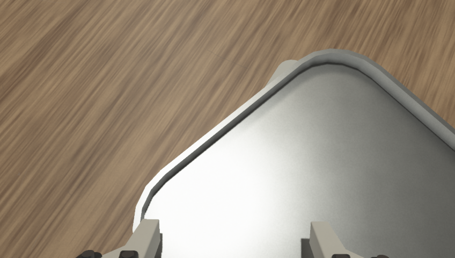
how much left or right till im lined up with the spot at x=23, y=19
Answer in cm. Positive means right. -13.5
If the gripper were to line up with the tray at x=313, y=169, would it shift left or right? right
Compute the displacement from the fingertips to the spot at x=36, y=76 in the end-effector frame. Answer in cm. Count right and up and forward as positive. (-11.8, 6.2, 6.6)
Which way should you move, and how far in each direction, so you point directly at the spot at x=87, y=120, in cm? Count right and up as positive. (-8.4, 3.9)
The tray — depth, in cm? 20.2
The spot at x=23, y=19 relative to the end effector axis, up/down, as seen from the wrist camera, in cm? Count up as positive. 9.5
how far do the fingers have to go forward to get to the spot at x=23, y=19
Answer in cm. 9.0
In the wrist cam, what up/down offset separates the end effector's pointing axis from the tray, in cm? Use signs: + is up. 1.5
